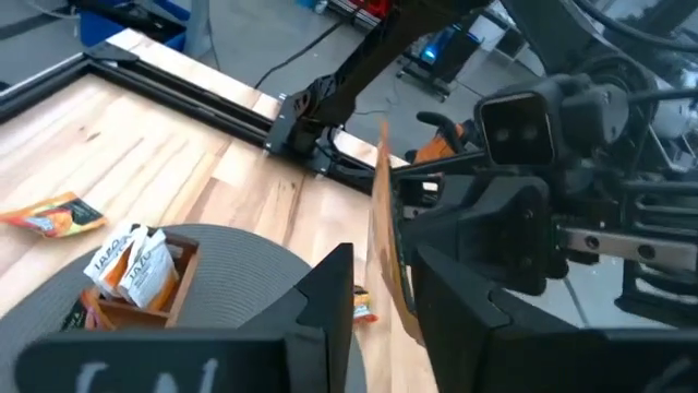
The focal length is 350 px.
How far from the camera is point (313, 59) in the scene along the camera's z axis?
306.3 cm

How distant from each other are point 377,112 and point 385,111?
0.366ft

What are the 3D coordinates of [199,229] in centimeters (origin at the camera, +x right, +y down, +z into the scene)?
(-20.5, 4.0, 47.2)

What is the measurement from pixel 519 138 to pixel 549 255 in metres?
0.071

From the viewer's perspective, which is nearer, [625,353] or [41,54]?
[625,353]

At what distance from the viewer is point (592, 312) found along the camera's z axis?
2385 mm

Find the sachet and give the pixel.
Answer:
(381, 207)

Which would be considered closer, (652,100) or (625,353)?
(625,353)

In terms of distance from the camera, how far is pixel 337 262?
8.9 centimetres

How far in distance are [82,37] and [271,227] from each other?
2.049 meters

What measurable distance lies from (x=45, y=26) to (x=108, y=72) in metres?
1.851

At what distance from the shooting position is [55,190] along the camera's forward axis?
419 mm

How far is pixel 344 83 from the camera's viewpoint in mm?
537

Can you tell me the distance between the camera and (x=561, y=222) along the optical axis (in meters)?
0.176

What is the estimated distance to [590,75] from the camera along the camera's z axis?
242mm

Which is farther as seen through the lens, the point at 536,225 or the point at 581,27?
the point at 581,27

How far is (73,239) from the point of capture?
392mm

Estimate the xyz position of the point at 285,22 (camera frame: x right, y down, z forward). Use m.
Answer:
(-0.633, -1.684, 3.337)
